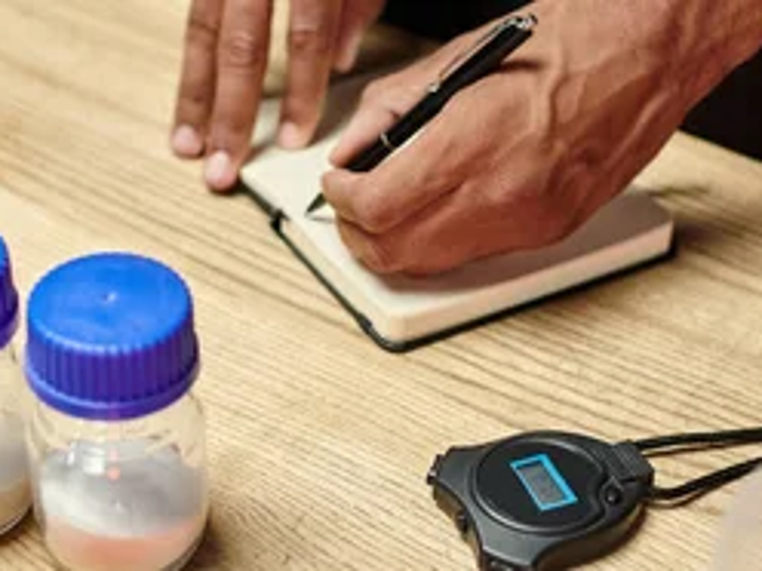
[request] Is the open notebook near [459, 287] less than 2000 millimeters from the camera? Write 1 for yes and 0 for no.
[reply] 1
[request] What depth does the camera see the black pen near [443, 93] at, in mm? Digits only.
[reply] 1013
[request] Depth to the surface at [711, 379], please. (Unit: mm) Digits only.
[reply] 985
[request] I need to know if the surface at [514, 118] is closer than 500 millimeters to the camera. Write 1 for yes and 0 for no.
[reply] 0
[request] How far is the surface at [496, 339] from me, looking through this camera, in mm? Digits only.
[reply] 1006
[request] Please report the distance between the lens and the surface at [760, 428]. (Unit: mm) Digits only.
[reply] 960
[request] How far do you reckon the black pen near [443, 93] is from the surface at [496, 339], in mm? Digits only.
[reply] 93
